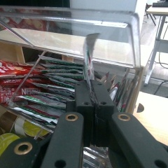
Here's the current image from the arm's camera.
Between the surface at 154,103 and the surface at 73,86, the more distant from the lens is the surface at 154,103.
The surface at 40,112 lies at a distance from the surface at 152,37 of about 308 centimeters.
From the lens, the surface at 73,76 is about 20 centimeters away.
